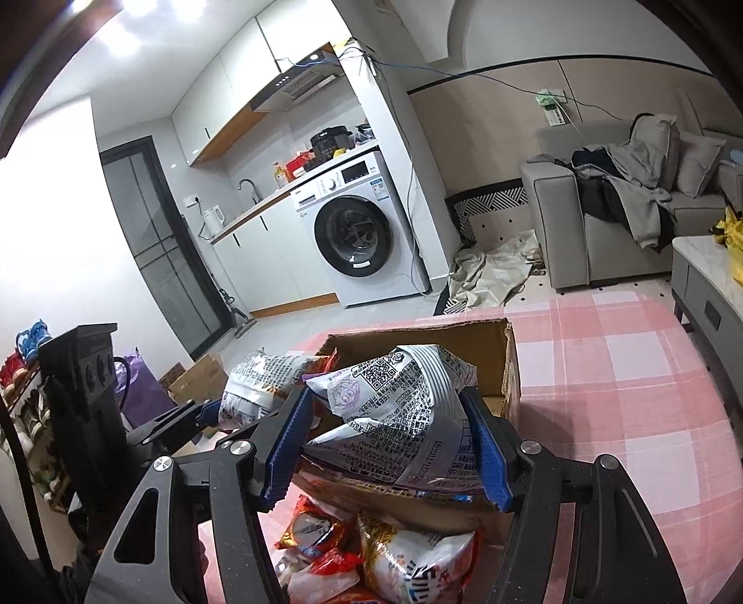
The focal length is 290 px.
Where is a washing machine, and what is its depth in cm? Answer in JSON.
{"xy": [352, 213], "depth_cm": 219.1}
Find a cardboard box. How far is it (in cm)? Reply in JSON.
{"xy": [486, 344], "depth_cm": 27.6}
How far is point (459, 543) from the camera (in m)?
0.14
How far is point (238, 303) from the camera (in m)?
3.16
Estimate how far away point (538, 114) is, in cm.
179.2
